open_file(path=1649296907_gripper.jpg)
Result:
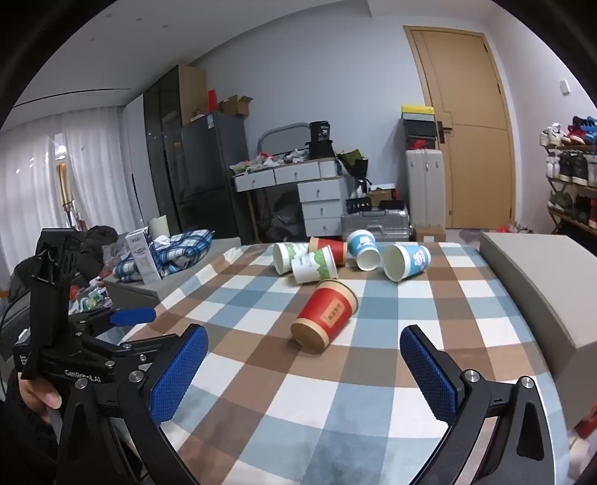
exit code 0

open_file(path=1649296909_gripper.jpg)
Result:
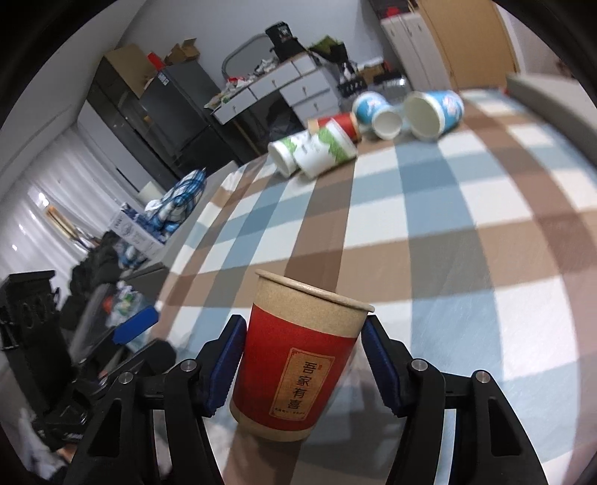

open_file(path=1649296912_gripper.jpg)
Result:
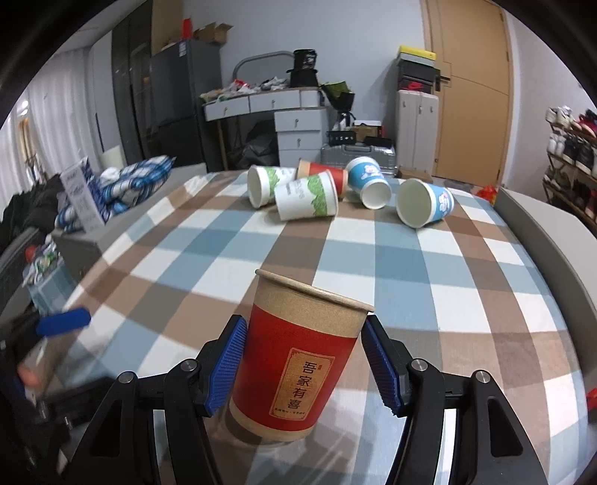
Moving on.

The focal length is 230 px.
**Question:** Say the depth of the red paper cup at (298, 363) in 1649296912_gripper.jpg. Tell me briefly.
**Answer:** Approximately 0.3 ft.

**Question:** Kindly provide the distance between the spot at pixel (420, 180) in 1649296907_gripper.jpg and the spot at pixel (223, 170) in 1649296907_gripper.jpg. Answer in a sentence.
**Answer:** It's about 5.6 ft.

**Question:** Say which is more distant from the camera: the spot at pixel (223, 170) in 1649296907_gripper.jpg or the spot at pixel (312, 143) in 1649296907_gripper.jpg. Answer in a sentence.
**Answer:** The spot at pixel (223, 170) in 1649296907_gripper.jpg is farther.

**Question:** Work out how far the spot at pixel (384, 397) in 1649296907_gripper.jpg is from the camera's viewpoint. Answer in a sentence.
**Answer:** The depth is 0.7 ft.

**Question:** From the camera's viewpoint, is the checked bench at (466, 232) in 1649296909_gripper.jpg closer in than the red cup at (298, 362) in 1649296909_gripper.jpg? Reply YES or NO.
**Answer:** NO

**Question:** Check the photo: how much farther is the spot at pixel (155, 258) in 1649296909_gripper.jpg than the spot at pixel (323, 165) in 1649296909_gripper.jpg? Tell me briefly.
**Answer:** Roughly 0.3 ft farther from the camera.

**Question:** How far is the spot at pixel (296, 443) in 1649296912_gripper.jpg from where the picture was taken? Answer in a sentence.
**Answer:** It's roughly 0.4 ft from the lens.

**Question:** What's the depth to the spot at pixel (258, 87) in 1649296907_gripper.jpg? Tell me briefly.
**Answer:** Roughly 6.4 ft from the viewpoint.

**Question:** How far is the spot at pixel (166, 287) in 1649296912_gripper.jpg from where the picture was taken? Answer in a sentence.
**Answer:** The depth is 0.8 ft.

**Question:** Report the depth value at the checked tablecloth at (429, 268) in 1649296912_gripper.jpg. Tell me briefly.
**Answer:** Close to 0.8 ft.

